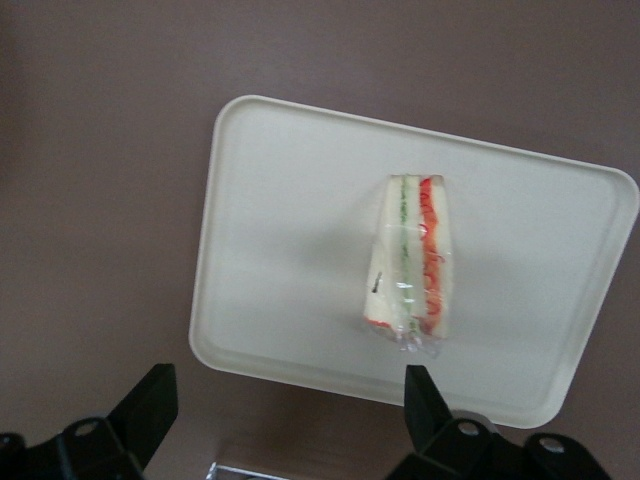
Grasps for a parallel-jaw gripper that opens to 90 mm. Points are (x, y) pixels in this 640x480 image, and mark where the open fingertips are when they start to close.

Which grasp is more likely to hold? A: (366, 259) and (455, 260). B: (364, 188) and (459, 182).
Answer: A

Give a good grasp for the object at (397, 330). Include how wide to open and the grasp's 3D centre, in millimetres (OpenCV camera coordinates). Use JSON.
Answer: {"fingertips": [[363, 264], [455, 264]], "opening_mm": 76, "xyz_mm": [72, 16, 320]}

